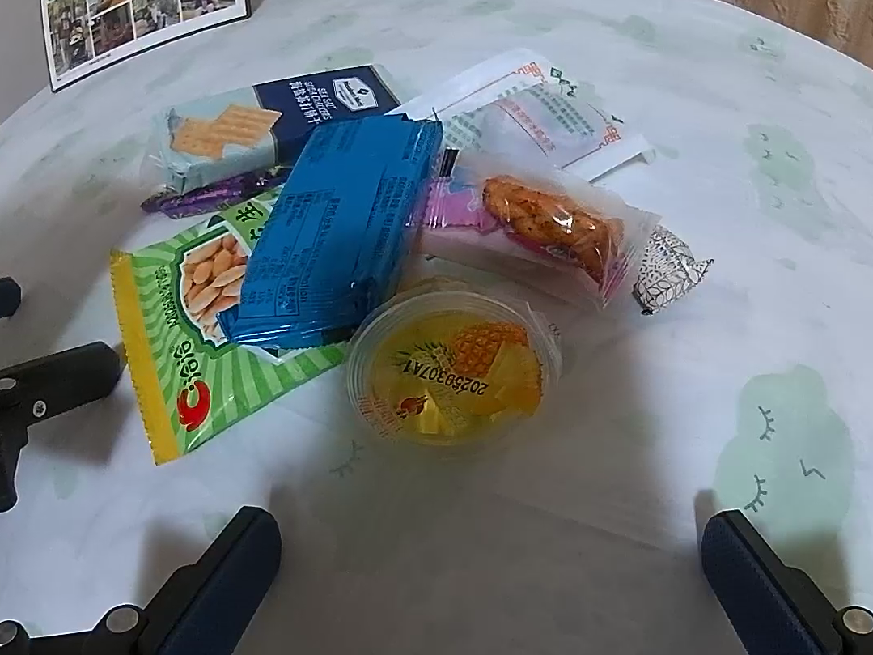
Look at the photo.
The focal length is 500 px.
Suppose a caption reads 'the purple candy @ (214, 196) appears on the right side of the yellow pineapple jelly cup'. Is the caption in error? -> yes
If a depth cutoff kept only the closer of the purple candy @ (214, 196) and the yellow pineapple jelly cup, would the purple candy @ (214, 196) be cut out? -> yes
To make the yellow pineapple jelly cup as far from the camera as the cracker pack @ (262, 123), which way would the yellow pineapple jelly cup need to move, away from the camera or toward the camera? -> away from the camera
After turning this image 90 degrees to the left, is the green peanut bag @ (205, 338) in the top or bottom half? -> bottom
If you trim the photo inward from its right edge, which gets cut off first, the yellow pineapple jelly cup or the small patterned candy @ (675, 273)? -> the small patterned candy
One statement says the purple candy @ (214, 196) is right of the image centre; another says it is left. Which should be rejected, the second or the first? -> the first
